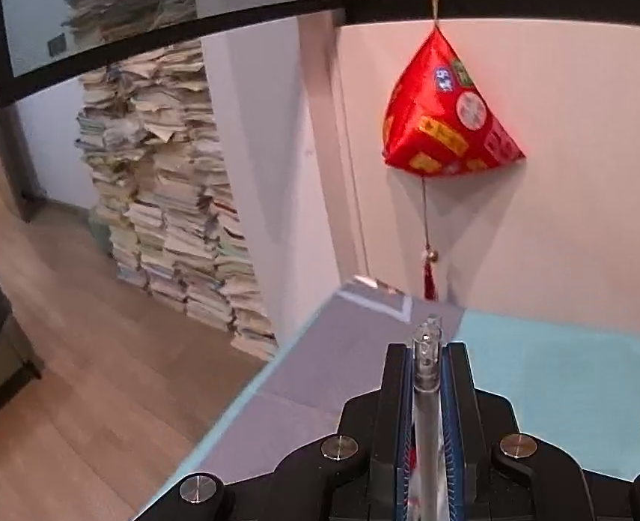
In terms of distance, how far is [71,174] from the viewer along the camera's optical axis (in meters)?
2.434

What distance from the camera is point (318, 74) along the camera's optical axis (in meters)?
0.680

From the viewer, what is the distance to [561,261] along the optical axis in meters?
0.637

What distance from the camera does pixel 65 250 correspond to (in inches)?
87.37

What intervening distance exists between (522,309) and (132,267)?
1413 millimetres

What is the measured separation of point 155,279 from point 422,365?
5.155 ft

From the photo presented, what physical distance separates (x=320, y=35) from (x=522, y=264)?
48.5 cm

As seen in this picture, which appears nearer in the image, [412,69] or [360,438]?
[360,438]

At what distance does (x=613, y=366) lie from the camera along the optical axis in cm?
38.7

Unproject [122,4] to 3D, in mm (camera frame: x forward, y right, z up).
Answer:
(397, -221, 255)

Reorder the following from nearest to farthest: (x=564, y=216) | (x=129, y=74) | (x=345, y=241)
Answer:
(x=564, y=216) → (x=345, y=241) → (x=129, y=74)

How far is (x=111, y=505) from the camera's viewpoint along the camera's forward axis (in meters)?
0.936

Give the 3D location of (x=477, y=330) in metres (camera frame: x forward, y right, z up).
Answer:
(0.485, 0.172, -0.079)

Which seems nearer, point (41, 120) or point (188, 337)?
point (188, 337)

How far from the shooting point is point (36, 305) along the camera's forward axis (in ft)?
5.926

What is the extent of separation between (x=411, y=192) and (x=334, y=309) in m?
0.271

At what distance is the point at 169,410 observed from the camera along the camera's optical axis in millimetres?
1183

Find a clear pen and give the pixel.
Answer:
(428, 400)
